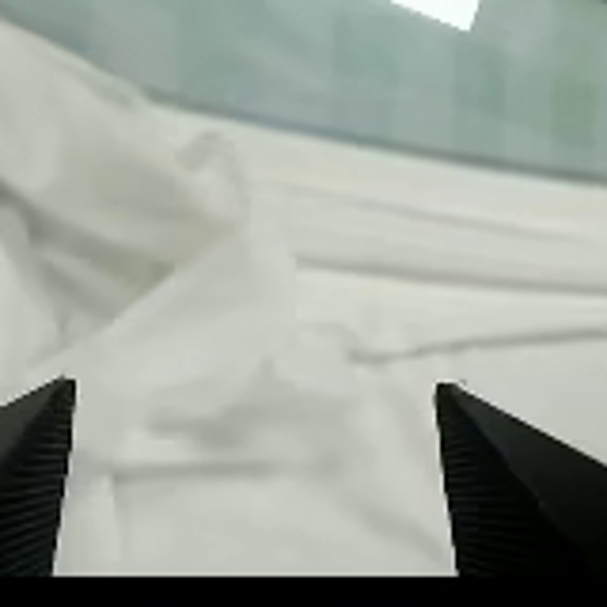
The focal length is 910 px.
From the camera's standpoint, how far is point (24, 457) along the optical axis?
0.322 ft

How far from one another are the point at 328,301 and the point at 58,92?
144 mm

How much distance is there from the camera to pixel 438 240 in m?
0.438

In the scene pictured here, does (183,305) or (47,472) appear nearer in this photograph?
(47,472)

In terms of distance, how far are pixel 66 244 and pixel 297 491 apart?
0.466 ft

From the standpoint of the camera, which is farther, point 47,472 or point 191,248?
point 191,248

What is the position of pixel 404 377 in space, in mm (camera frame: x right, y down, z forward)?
(46, 34, 422)

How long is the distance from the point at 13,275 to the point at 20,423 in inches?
8.79

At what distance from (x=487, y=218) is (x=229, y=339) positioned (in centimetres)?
16.5

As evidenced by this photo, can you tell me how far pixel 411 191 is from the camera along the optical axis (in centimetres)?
42.9

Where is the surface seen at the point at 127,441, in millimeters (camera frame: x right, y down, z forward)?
(-65, 51, 336)

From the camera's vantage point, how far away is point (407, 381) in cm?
42.4

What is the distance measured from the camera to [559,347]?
0.491 m

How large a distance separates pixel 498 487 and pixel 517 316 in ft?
1.260

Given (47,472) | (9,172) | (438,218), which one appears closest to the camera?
(47,472)

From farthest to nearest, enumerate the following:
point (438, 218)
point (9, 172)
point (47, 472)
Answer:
point (438, 218) → point (9, 172) → point (47, 472)

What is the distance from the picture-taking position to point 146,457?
34.1 cm

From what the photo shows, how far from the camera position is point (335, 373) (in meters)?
0.397

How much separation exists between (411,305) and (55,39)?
0.651ft

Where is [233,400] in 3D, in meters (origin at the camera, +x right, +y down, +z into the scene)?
(-0.028, 0.039, 0.365)

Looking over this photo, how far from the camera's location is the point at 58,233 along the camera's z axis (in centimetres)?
32.3

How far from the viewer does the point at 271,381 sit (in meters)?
0.376
